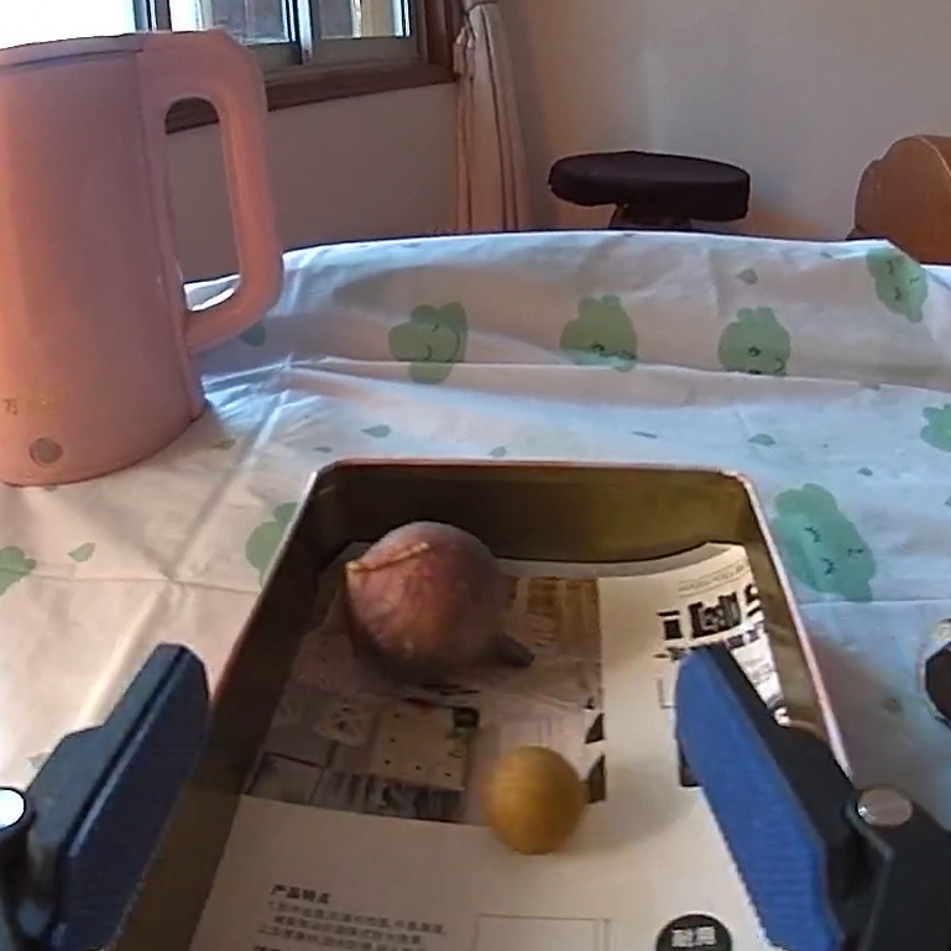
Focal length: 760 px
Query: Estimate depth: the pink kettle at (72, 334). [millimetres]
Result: Close to 327 millimetres.
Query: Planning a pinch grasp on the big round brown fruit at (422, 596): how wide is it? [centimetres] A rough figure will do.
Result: I'd put it at 5 centimetres.
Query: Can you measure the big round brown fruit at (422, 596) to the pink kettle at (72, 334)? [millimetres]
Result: They're about 230 millimetres apart.
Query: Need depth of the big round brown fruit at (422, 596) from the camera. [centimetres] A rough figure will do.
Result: 21 centimetres from the camera.
